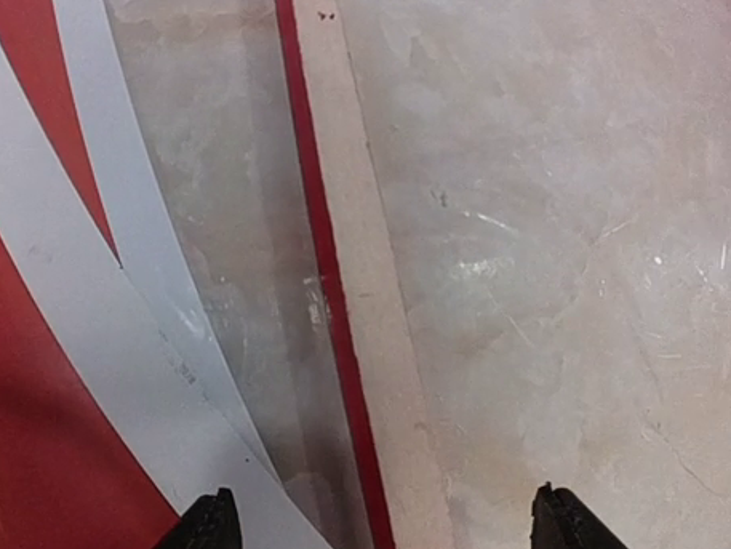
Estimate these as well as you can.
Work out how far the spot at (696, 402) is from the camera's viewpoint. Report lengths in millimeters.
about 190 mm
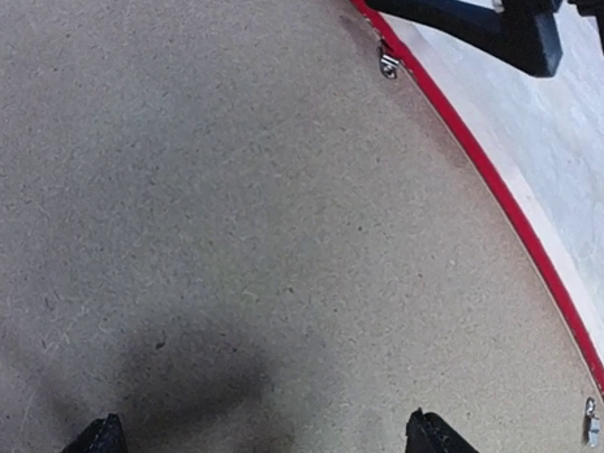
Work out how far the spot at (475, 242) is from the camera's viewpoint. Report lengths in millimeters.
about 169 mm
